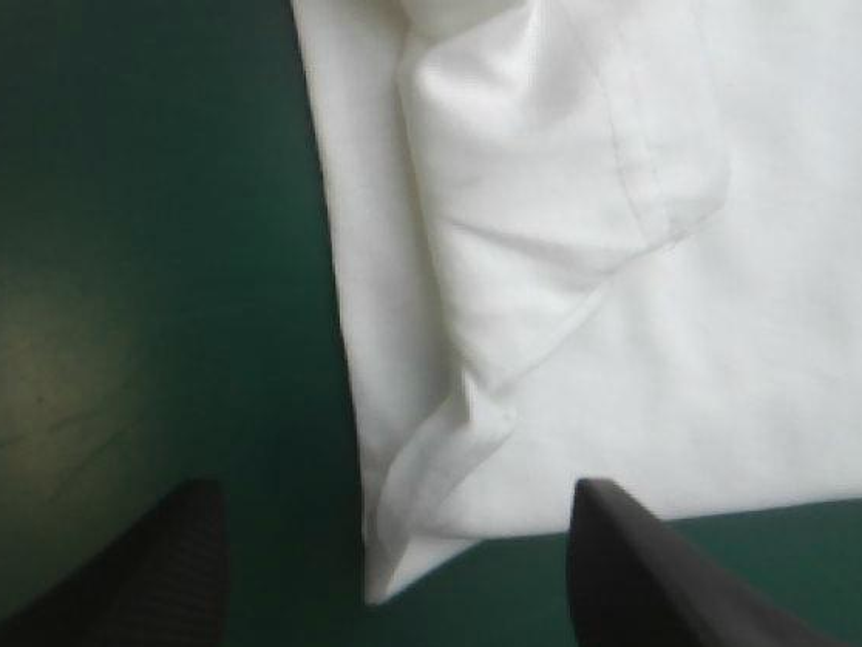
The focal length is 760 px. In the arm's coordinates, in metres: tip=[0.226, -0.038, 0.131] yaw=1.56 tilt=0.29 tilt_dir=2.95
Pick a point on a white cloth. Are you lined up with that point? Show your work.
White cloth: at (614, 212)
Where the gripper would land: (390, 452)
Gap right in the image: about 0.042 m
Gap up in the image: about 0.051 m
Image right, in the arm's axes = (cos(yaw), sin(yaw)) = (cos(1.56), sin(1.56)) = (0.011, 1.000)
Image up, in the arm's axes = (-sin(yaw), cos(yaw)) = (-1.000, 0.011)
Move = gap right * image right + gap up * image up = 0.042 * (0.011, 1.000) + 0.051 * (-1.000, 0.011) = (-0.051, 0.043) m
Goal = tip + move = (0.226, -0.038) + (-0.051, 0.043) = (0.175, 0.005) m
Length of the move = sqrt((-0.051)^2 + 0.043^2) = 0.067 m
Lined up (within 0.02 m)? 0.067 >= 0.02, so no
